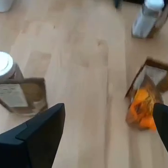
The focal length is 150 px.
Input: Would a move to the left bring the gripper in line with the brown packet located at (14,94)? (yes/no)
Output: yes
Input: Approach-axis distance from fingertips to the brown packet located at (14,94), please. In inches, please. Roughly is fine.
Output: 4 in
